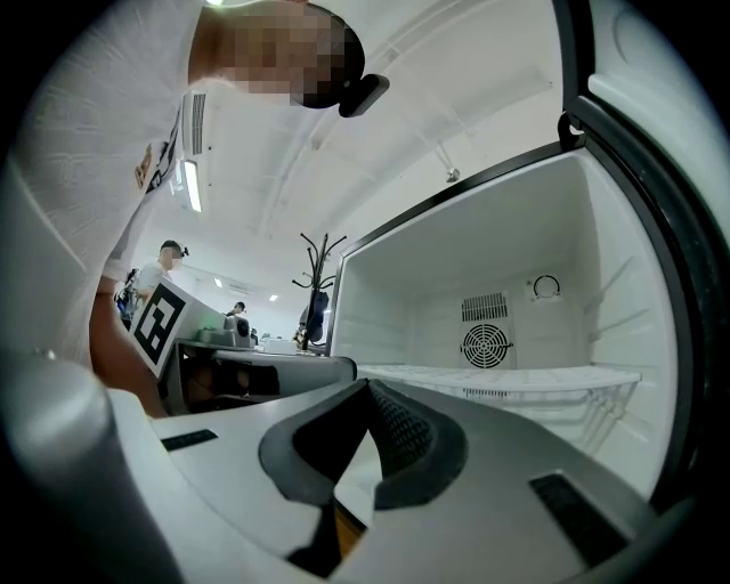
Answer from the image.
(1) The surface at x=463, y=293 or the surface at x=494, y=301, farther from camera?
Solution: the surface at x=463, y=293
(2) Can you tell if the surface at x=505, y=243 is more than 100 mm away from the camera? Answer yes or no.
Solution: yes
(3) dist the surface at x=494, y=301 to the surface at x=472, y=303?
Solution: about 43 mm
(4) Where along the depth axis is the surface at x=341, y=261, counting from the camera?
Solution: about 330 mm
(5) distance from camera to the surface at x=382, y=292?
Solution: about 385 mm
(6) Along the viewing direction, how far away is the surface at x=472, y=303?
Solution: about 316 mm
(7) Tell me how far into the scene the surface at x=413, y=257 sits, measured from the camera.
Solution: about 289 mm
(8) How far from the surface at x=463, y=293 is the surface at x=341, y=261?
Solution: about 261 mm
